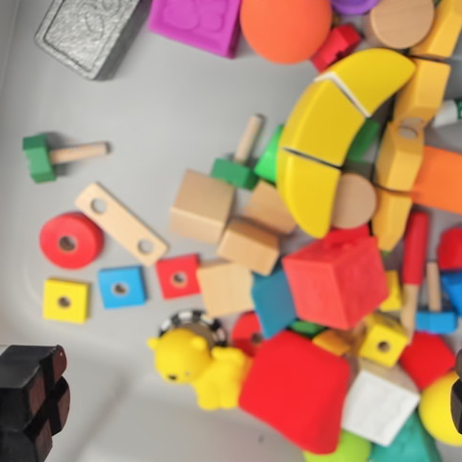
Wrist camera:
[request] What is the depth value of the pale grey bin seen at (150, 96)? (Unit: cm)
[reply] It's about 38.9cm away.
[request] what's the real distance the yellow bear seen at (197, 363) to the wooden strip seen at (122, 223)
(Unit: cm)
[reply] Best guess: 13.4cm.
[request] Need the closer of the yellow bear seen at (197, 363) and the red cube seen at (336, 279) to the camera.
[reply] Looks like the red cube.
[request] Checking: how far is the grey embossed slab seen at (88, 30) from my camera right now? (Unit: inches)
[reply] About 13.6in.
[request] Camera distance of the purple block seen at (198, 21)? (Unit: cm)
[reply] That's 32.6cm.
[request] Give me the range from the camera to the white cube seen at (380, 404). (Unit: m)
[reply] Approximately 0.410m.
